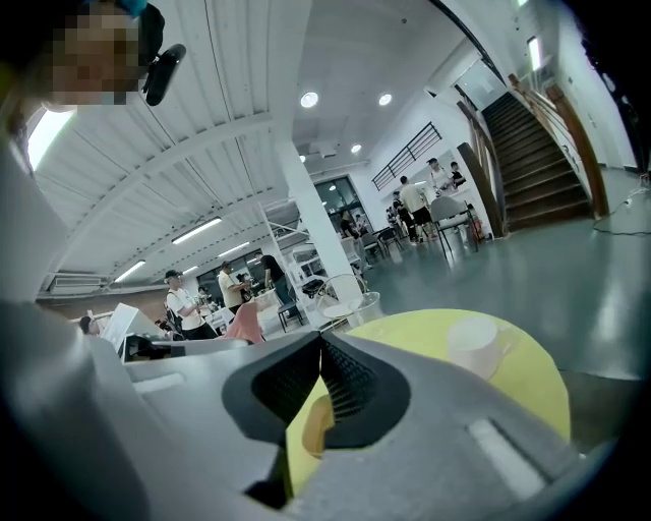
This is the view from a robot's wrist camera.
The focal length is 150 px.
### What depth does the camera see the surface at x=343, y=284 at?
1.78 metres.

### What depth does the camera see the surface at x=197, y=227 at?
2.56 metres.

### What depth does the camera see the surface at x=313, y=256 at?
2.05 metres.

